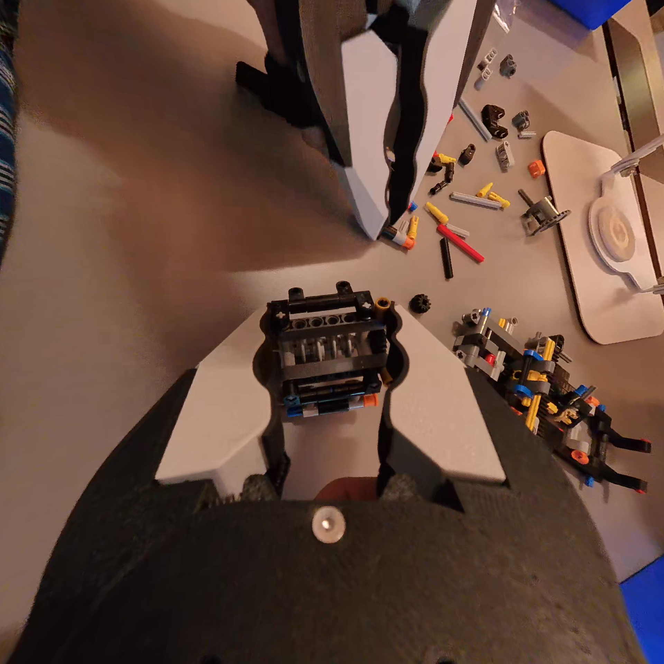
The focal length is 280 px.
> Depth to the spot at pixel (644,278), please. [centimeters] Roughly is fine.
31 centimeters
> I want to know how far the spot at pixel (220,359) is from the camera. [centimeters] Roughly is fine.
9 centimeters
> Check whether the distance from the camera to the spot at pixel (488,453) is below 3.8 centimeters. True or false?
false
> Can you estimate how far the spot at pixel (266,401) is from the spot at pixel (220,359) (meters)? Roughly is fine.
0.03 meters
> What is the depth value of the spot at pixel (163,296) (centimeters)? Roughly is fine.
14 centimeters
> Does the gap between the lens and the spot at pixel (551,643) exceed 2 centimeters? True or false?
true
